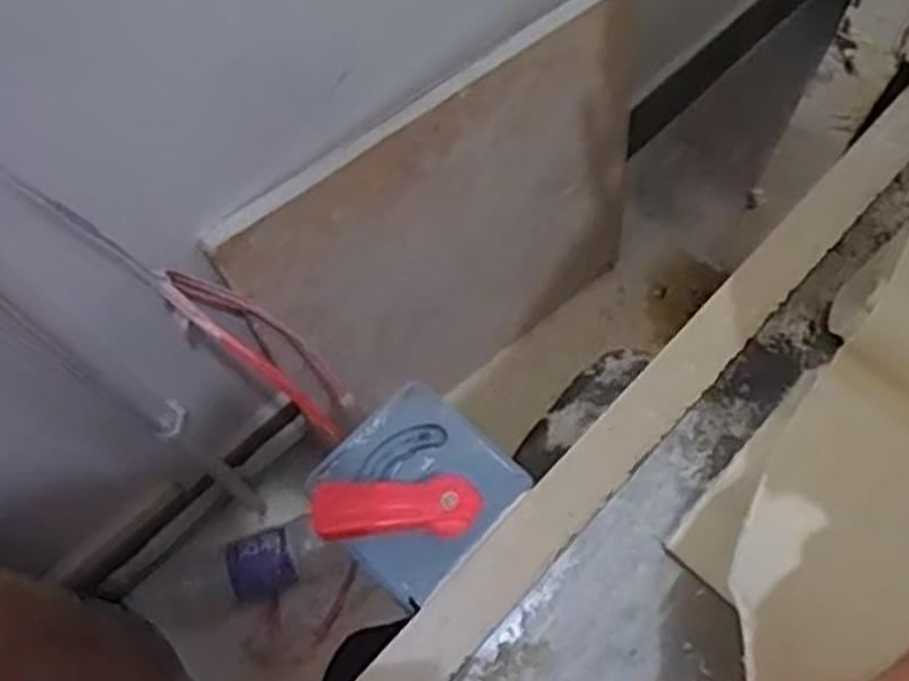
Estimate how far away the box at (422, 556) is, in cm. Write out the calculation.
Edge pixels: (474, 426), (353, 556)
Actual size ≈ 9.3 cm
Apparent size = sqrt((474 - 353)^2 + (556 - 426)^2) = 178 px
Focal length ≈ 860 px
Depth = focal length * actual size / apparent size = 860 * 9.3 / 178 = 44.9 cm
